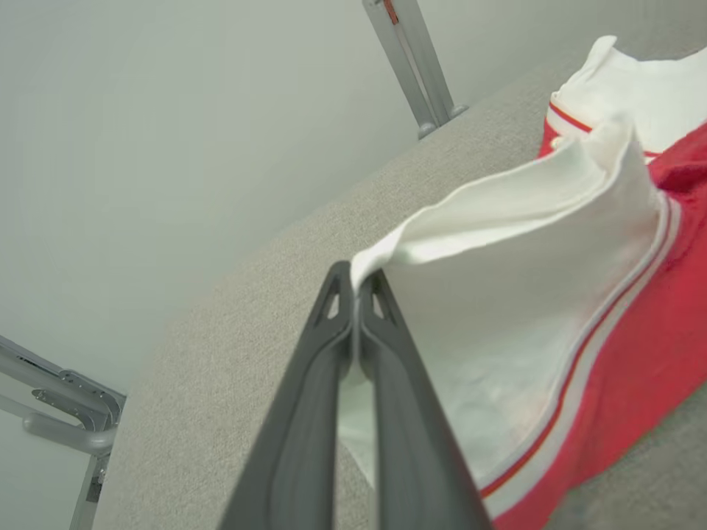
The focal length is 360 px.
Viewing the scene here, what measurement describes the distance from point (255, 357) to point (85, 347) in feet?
2.465

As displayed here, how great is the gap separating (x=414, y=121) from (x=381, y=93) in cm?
9.2

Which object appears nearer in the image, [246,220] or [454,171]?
[454,171]

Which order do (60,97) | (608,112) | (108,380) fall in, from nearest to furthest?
(608,112)
(60,97)
(108,380)

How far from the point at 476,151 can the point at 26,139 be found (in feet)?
2.257

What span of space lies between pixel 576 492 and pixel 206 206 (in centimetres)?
69.2

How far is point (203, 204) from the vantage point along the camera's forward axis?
687 mm

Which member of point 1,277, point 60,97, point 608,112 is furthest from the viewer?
point 1,277

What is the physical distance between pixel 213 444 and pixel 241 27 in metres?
0.576

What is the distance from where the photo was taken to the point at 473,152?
32.9 centimetres

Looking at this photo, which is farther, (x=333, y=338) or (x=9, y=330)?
(x=9, y=330)

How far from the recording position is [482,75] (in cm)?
66.5

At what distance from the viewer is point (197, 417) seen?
297mm

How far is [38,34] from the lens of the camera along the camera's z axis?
477 mm

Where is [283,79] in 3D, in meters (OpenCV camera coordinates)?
(-0.117, -0.315, 0.596)

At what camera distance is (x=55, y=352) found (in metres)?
0.801

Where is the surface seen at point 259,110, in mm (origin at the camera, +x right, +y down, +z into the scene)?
(-163, -271, 614)

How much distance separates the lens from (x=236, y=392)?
0.947 feet

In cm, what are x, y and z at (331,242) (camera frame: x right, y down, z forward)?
(-2.2, -2.3, 35.4)

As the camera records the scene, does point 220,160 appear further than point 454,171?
Yes

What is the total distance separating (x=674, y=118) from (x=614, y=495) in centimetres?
21.8

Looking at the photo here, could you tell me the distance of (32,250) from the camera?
2.146 ft

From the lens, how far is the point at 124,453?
32.8 centimetres
